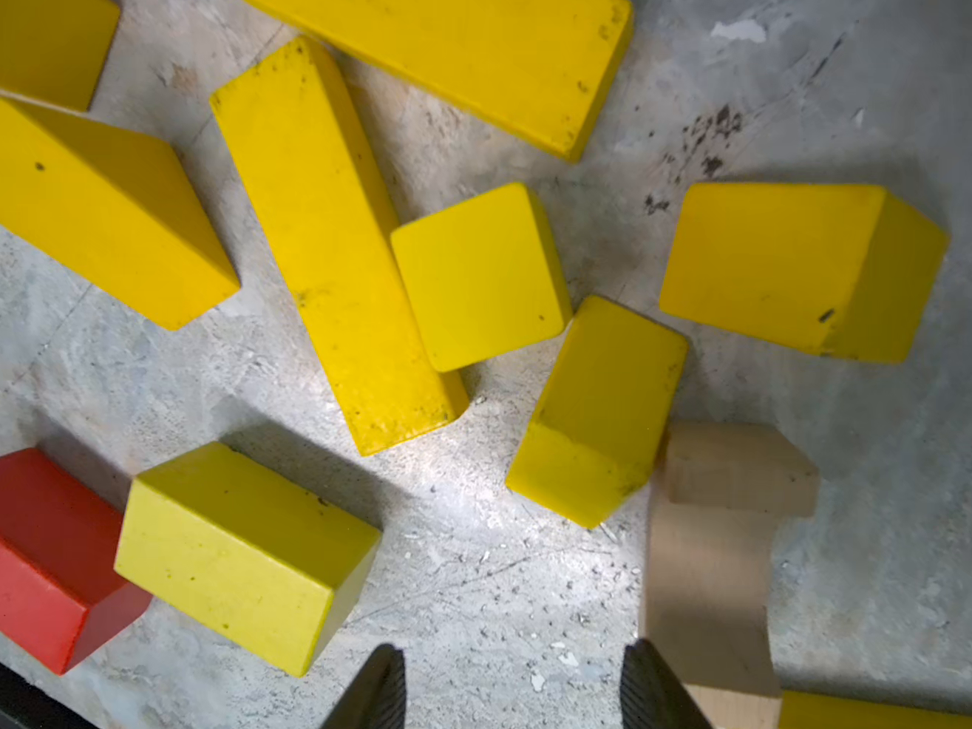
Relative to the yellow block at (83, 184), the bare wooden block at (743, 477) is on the right in the image.
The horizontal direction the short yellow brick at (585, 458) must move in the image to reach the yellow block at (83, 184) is left.
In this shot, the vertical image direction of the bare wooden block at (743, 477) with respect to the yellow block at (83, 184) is down.
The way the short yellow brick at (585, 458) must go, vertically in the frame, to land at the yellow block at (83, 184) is up.
